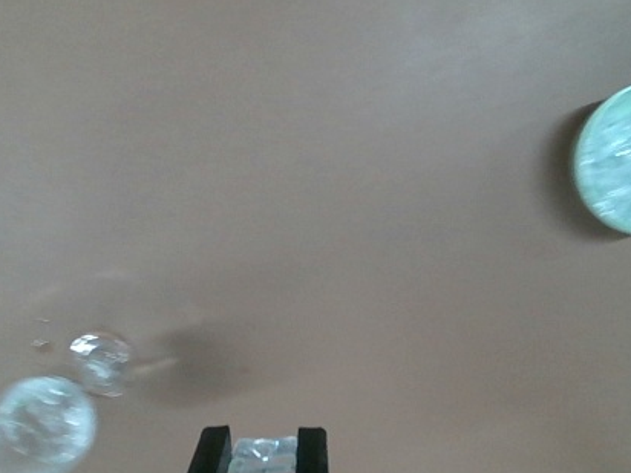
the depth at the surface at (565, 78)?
It's roughly 56.0 cm from the lens.
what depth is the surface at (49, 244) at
The camera is 58.1 cm from the surface at (49, 244).
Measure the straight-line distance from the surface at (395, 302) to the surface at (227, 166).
My estimate is 21.3 cm.
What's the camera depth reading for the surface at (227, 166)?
That's 57.1 cm.
